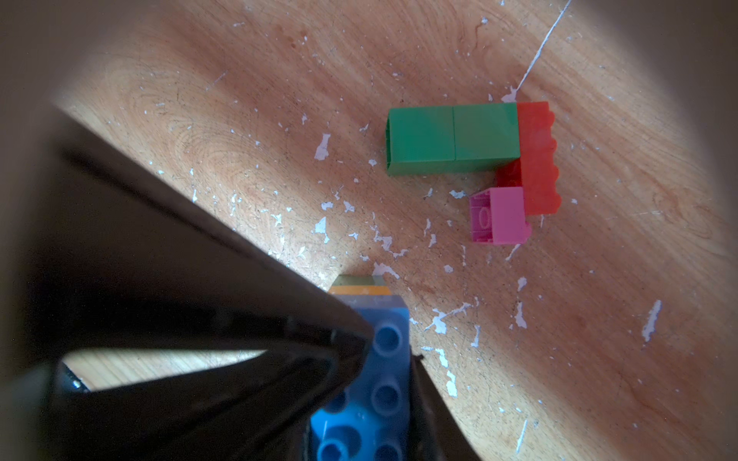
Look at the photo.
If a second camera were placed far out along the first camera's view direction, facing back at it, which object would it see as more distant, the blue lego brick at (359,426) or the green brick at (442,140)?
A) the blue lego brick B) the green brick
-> A
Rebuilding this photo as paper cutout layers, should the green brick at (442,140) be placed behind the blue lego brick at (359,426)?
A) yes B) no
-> A
